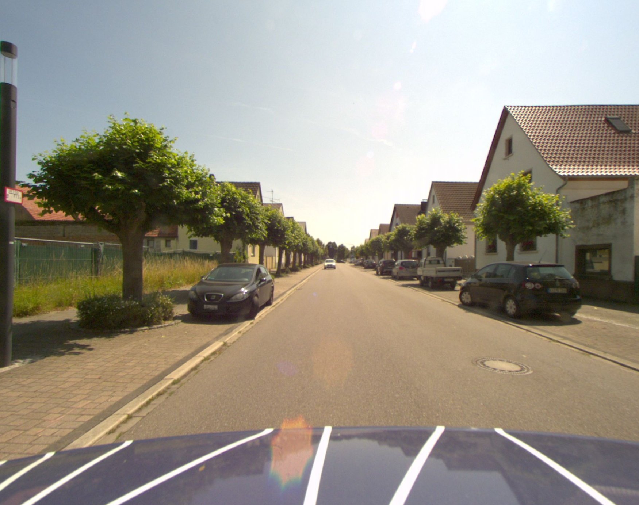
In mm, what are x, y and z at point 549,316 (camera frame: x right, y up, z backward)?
(5799, -1612, -8156)

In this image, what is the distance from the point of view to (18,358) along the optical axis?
219 inches

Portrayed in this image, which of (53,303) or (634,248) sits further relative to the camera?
(634,248)

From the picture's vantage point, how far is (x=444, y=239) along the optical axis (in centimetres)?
2070

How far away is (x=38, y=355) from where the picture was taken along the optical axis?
5.77m

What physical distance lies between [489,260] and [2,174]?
22847mm

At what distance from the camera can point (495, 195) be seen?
12.6 m

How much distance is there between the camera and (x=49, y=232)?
3200 cm

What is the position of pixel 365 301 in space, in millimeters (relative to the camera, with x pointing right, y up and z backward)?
(1814, -1903, -12834)

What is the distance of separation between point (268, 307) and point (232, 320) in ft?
7.40

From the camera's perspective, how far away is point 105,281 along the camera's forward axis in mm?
13197

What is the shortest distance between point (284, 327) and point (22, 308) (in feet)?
21.0

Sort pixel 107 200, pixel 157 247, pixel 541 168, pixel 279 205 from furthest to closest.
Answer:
pixel 279 205
pixel 157 247
pixel 541 168
pixel 107 200

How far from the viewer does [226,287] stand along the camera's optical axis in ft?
29.8

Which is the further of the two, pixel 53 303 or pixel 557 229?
pixel 557 229

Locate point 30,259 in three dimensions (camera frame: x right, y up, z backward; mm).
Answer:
(-8998, -217, -10646)

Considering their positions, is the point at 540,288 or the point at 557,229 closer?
the point at 540,288

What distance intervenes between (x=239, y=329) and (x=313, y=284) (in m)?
13.8

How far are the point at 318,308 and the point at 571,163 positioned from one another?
13.5m

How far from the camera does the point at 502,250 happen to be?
64.8 feet

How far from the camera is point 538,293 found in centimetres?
829

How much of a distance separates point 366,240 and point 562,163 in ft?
146

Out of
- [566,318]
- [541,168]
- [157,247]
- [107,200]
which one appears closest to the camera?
[107,200]
